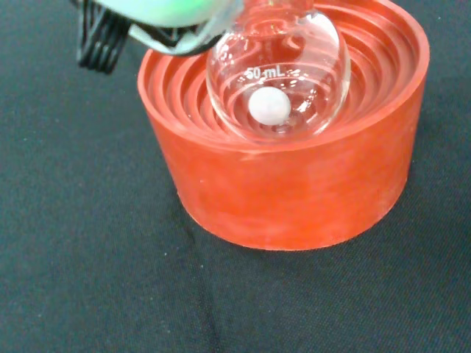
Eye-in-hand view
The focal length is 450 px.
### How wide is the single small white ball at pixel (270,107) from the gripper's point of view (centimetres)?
around 1.3 centimetres

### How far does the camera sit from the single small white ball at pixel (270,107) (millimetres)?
around 141 millimetres

